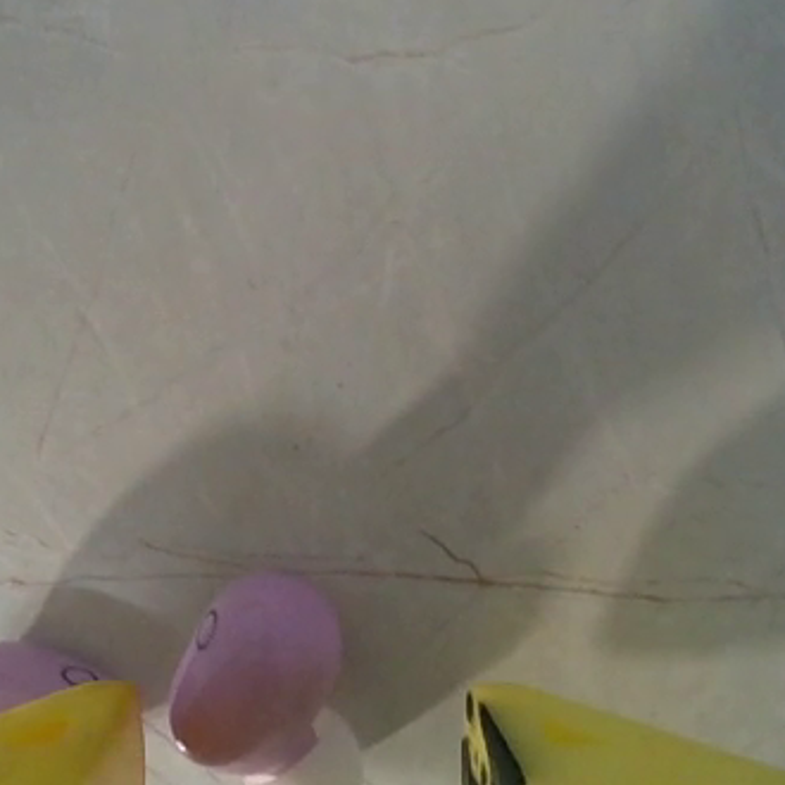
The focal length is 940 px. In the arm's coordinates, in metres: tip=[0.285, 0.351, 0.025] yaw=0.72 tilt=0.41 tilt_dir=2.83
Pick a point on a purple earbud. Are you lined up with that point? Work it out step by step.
Purple earbud: pixel (258, 672)
Where the gripper would land: (301, 731)
Offset right in the picture ≈ -0.004 m
Offset up in the picture ≈ 0.006 m
Picture right, in the arm's axes = (cos(yaw), sin(yaw)) = (cos(0.72), sin(0.72)) = (0.752, 0.659)
Picture up, in the arm's axes = (-sin(yaw), cos(yaw)) = (-0.659, 0.752)
Move = offset right × picture right + offset up × picture up = -0.004 × (0.752, 0.659) + 0.006 × (-0.659, 0.752) = (-0.007, 0.002) m
New position = tip + move = (0.285, 0.351) + (-0.007, 0.002) = (0.278, 0.353) m
Length of the move = √((-0.007)² + 0.002²) = 0.007 m
Lined up (within 0.02 m)? 0.007 < 0.02, so yes
